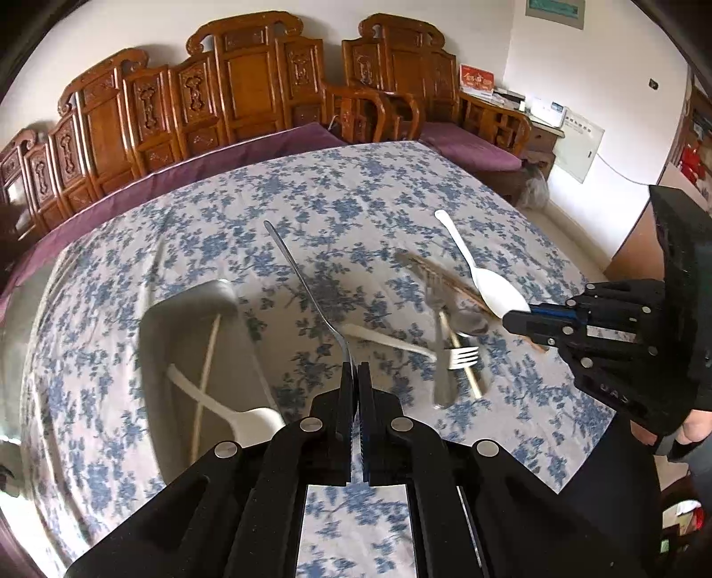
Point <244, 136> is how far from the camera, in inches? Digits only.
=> 38.3
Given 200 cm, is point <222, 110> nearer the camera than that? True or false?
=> True.
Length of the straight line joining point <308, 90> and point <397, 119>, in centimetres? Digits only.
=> 49.4
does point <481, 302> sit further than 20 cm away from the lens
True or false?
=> True.
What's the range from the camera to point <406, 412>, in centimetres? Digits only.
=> 24.5
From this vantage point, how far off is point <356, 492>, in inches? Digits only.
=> 7.7
